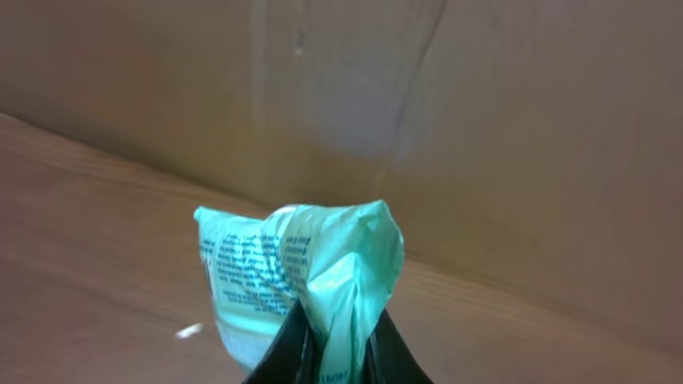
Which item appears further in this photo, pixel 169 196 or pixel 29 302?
pixel 169 196

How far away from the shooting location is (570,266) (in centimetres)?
38.1

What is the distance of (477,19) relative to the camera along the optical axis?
23.9 centimetres

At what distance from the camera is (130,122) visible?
0.411 meters

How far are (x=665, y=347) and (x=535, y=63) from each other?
424mm

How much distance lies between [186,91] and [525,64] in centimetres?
31.1

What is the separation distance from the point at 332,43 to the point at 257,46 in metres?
0.068

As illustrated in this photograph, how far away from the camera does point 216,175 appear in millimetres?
436

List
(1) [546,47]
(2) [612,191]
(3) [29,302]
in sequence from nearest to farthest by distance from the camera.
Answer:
(1) [546,47] < (2) [612,191] < (3) [29,302]

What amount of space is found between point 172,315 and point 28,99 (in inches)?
13.53

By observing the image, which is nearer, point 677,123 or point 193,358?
point 677,123

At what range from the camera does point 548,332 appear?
40.7 cm

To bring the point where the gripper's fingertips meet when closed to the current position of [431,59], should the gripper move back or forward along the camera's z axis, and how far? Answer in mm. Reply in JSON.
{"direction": "forward", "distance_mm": 171}

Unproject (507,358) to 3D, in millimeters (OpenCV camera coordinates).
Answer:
(186, 185, 377)

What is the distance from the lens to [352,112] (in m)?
0.319

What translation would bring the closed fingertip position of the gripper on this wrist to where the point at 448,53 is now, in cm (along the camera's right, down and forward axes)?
(8.4, -13.8, 16.5)

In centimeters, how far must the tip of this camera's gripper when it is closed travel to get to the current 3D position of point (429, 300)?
34.2

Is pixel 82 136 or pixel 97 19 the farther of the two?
pixel 82 136

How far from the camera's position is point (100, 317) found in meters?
0.331

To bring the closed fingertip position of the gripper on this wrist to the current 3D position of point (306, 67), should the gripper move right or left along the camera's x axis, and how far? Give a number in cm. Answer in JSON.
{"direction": "left", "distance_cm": 2.7}

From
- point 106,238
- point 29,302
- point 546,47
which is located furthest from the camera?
point 106,238

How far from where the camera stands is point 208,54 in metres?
0.316

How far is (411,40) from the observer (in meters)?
0.260

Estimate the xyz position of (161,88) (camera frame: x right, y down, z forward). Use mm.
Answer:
(-185, -107, 360)

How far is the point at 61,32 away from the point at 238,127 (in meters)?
0.197

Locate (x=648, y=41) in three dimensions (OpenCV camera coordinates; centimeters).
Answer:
(19.9, -9.6, 22.1)

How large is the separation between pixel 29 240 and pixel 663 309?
0.707m
